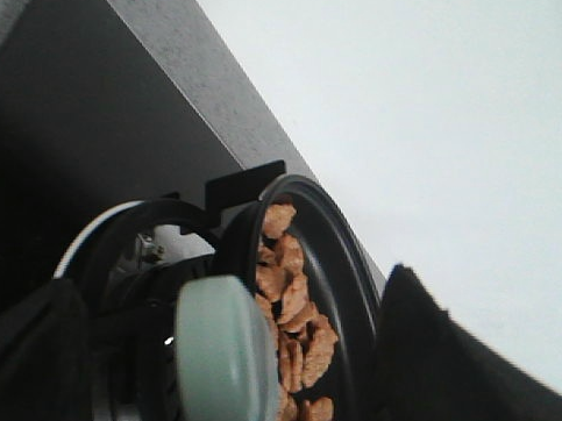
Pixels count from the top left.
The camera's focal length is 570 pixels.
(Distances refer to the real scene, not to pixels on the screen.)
So how far is point (x=557, y=265) from point (x=137, y=28)?
The vector from point (x=557, y=265) to point (x=137, y=28) has a length of 20.9 in.
Looking at this photo, would you say point (x=393, y=232) is nearer to the camera than point (x=137, y=28)?
no
Next: point (x=310, y=213) or point (x=412, y=101), which is closer to the camera?
The nearer to the camera, of point (x=310, y=213) and point (x=412, y=101), is point (x=310, y=213).
